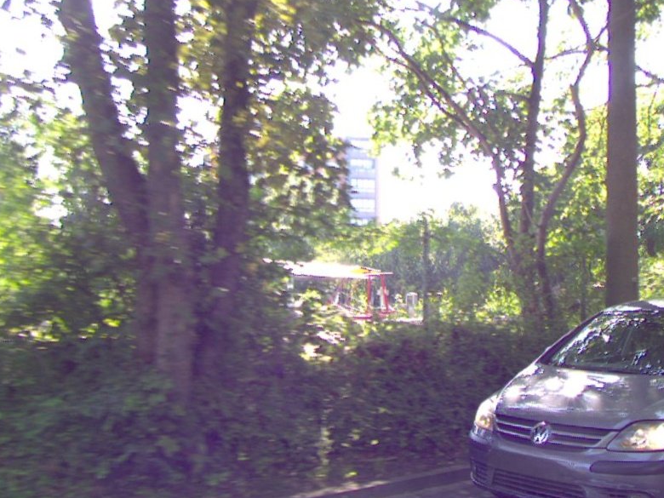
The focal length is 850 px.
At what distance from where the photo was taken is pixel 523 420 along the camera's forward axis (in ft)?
19.1

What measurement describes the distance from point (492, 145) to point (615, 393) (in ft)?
19.8

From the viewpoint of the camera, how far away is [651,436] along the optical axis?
6.10 m

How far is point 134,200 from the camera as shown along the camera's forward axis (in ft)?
20.6

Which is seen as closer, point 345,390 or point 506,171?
point 345,390

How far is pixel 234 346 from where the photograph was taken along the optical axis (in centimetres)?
755

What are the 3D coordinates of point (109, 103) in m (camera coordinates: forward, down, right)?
(6.12, -1.01, -1.61)

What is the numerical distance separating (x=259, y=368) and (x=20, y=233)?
2415mm

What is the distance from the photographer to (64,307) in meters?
6.61

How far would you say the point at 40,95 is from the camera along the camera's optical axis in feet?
19.6

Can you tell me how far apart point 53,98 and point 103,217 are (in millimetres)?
1054

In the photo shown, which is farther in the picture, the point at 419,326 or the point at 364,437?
the point at 419,326

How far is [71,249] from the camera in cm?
638

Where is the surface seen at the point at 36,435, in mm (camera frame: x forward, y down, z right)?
(5668, 1230, -2036)

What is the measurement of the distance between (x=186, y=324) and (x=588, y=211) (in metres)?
7.35

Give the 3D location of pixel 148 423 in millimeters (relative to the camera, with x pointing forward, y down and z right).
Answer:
(5774, 1165, -1283)

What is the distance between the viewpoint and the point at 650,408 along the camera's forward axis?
532 centimetres

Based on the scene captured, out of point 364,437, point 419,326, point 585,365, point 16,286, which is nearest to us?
point 585,365

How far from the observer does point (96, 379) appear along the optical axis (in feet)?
20.1

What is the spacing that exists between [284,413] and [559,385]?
2311 millimetres

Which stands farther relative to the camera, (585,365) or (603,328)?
(603,328)

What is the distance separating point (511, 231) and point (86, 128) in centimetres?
675

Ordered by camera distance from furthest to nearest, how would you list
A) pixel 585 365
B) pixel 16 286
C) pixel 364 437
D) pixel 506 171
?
pixel 506 171
pixel 364 437
pixel 16 286
pixel 585 365
